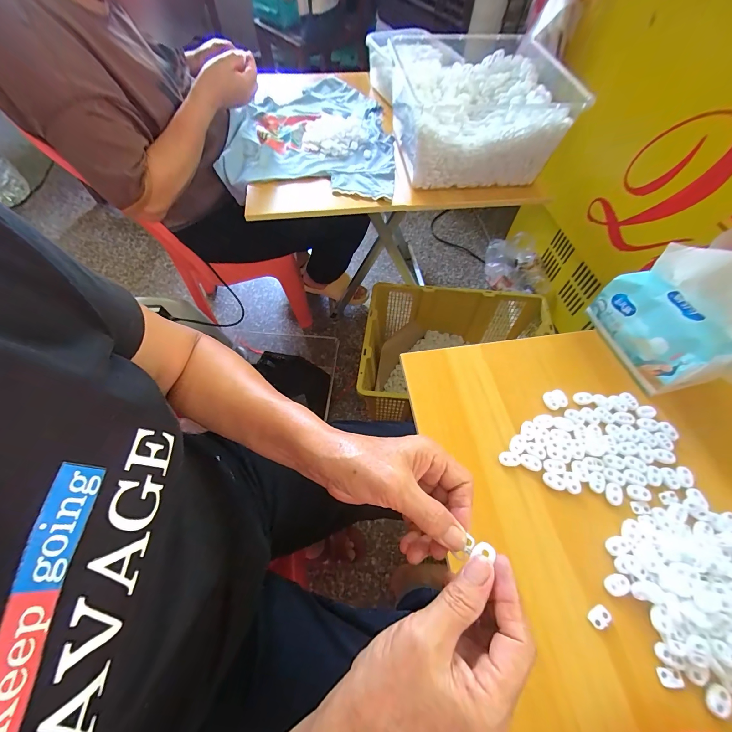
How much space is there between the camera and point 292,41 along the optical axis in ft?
4.430

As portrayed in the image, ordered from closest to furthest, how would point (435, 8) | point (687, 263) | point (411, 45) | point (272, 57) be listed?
1. point (687, 263)
2. point (411, 45)
3. point (435, 8)
4. point (272, 57)

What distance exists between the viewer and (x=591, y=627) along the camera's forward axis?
28.3 centimetres

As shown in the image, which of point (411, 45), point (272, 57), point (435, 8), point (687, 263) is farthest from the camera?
point (272, 57)

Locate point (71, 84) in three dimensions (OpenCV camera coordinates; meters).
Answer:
(-0.414, -0.396, 0.440)

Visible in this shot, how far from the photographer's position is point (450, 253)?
4.096 feet

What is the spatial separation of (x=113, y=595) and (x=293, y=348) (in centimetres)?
91.6

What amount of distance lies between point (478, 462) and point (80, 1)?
890 mm

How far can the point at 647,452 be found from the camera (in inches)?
13.87

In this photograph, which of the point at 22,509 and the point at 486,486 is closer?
the point at 22,509

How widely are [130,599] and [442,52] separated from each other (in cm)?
104.2

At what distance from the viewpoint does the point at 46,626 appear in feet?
0.463

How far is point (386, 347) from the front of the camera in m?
0.901

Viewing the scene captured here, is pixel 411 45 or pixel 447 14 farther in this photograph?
pixel 447 14

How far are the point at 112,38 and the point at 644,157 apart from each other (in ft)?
3.178

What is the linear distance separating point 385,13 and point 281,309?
131.8 centimetres

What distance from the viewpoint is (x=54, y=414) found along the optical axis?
16.0 centimetres

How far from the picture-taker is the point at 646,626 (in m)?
0.280

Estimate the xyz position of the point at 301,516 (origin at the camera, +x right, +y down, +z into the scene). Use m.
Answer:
(-0.094, 0.216, 0.450)

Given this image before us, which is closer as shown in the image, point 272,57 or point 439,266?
point 439,266

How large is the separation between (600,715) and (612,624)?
0.218ft

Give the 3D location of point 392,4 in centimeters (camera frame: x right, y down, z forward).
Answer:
(10.4, -141.1, 121.9)

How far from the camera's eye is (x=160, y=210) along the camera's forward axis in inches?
22.24
